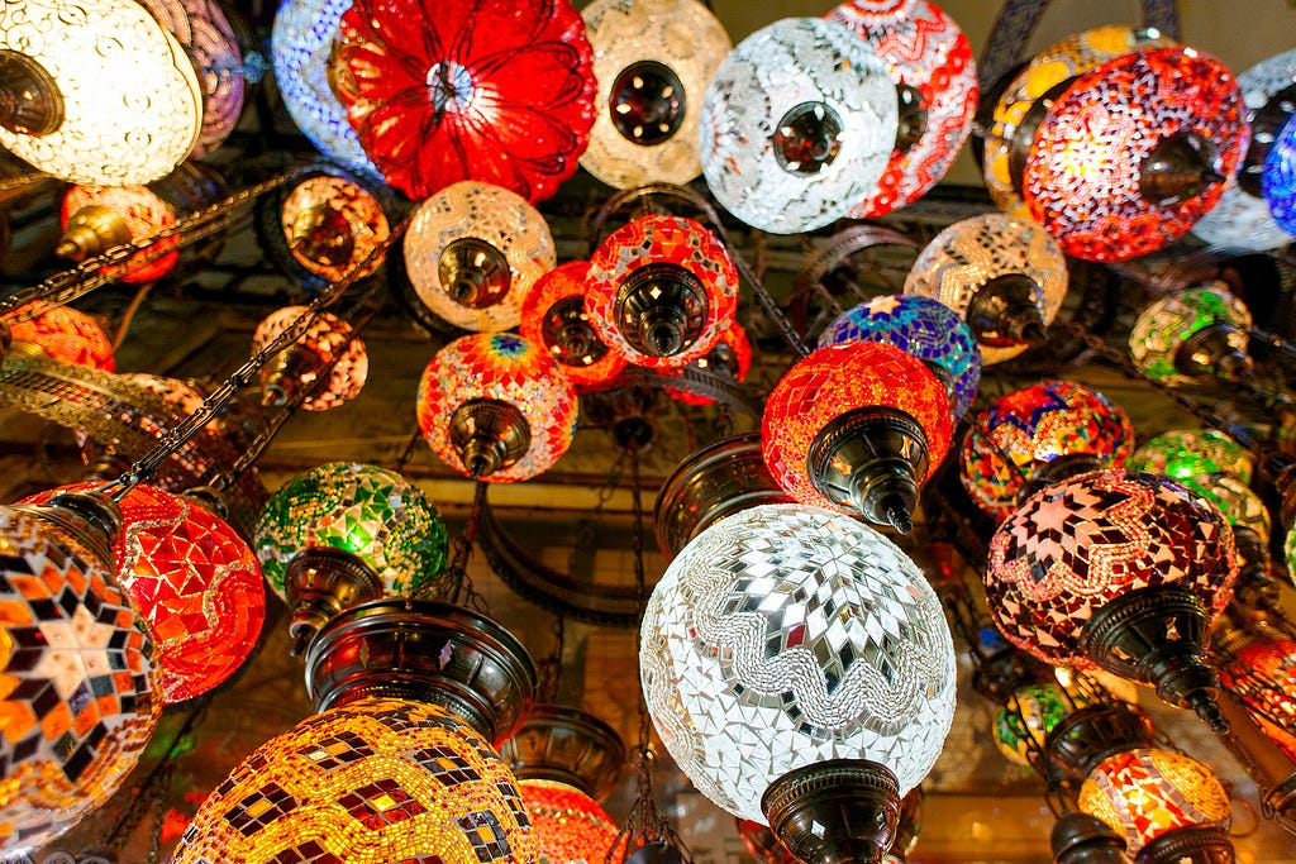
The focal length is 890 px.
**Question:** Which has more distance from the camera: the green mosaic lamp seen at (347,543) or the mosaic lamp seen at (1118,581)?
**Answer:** the green mosaic lamp

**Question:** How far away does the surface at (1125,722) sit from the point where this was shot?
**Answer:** 79.1 centimeters

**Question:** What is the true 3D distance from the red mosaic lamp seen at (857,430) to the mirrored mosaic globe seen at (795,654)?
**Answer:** 18.0 centimeters

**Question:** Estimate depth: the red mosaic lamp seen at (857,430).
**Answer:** 57.7 centimeters

